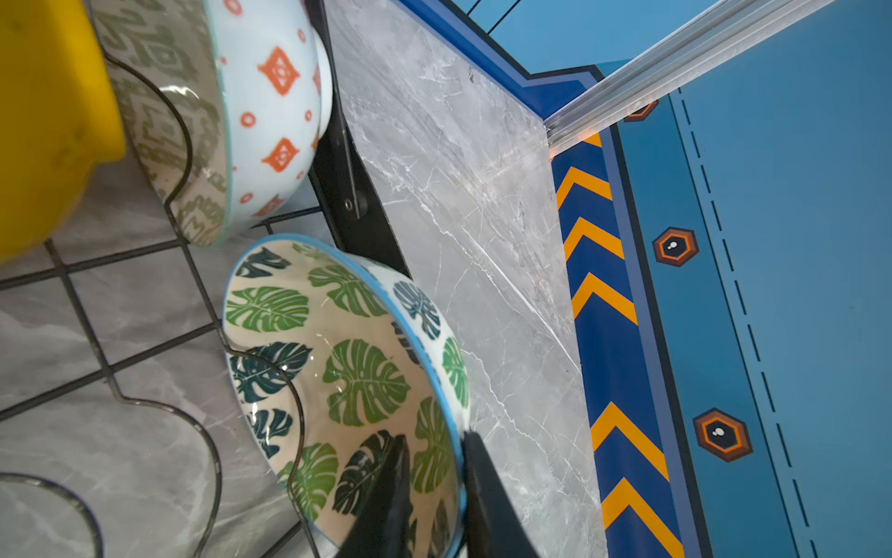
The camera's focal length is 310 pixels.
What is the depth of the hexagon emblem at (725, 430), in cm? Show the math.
Real size: about 4.2 cm
Edge pixels: (713, 453), (733, 417)
Apparent size = sqrt((733 - 713)^2 + (453 - 417)^2) = 41 px
Distance from the camera = focal length * real size / apparent size = 310 * 4.2 / 41 = 31.8 cm
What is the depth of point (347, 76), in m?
0.244
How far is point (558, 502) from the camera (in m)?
0.298
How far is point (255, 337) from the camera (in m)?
0.144
